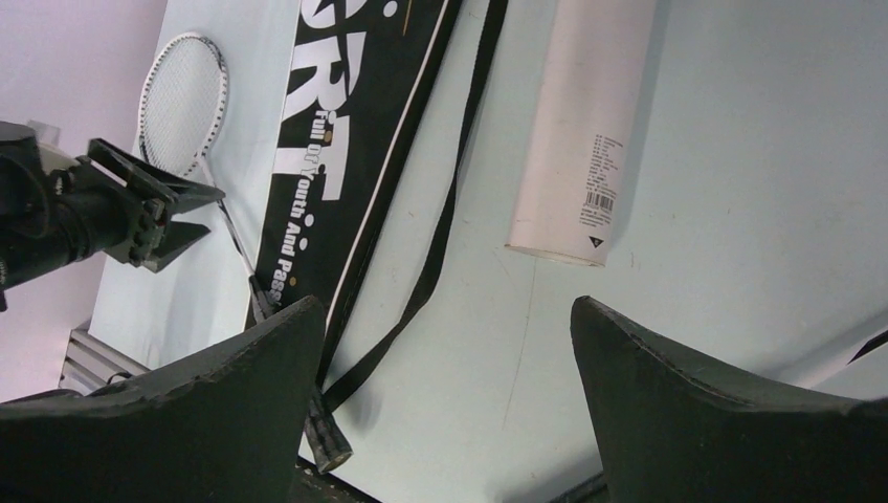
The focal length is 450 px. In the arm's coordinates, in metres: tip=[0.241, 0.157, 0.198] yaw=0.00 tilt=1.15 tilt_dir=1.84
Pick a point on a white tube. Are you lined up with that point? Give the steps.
White tube: at (593, 68)
Spot straight below the gripper: (592, 323)
Gap right in the image ≈ 0.027 m
Gap up in the image ≈ 0.150 m
Image right, in the arm's axes = (cos(yaw), sin(yaw)) = (cos(0.00), sin(0.00)) = (1.000, 0.000)
Image up, in the arm's axes = (-sin(yaw), cos(yaw)) = (0.000, 1.000)
Move = gap right × image right + gap up × image up = 0.027 × (1.000, 0.000) + 0.150 × (0.000, 1.000) = (0.027, 0.150) m
Target = tip + move = (0.241, 0.157) + (0.027, 0.150) = (0.268, 0.307) m
Distance to move = √(0.027² + 0.150²) = 0.152 m
Lined up (within 0.02 m)? 0.152 ≥ 0.02, so no
